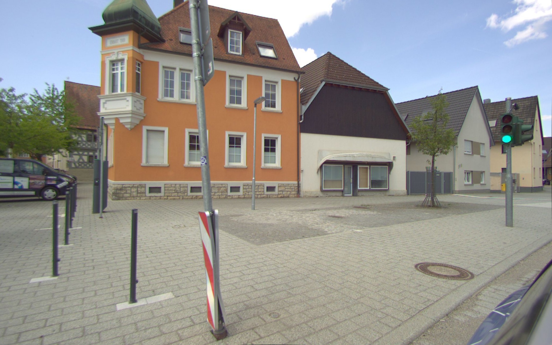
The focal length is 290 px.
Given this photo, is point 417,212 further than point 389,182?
No

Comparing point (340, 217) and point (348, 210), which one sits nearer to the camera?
point (340, 217)

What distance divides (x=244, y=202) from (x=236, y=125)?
4964 millimetres

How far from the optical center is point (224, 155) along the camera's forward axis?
16239 mm

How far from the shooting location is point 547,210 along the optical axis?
1153 cm

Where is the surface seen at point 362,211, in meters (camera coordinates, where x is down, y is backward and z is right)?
(1.51, -10.57, 3.36)

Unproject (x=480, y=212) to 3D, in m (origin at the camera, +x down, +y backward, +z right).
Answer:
(1.54, -10.56, 7.70)

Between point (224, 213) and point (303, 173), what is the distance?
9.04 meters

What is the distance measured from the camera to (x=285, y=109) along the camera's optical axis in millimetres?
17653

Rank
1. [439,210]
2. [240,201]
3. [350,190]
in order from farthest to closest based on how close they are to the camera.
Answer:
[350,190] > [240,201] > [439,210]

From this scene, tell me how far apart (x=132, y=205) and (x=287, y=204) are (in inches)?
261

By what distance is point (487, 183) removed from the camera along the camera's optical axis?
26381 millimetres

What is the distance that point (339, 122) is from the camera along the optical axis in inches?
749

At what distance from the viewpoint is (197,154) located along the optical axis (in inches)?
629

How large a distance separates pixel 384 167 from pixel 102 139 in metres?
17.5

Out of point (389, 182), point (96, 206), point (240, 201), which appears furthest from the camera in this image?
point (389, 182)

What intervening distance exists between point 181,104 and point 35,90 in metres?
23.1

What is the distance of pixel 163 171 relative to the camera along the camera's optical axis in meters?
15.1

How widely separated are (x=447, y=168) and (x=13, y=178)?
1129 inches

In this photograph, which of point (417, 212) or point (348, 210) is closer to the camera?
point (417, 212)

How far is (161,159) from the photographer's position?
15.2m

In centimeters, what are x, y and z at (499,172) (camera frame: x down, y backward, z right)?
(29, -2743, 2187)

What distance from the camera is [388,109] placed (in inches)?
808
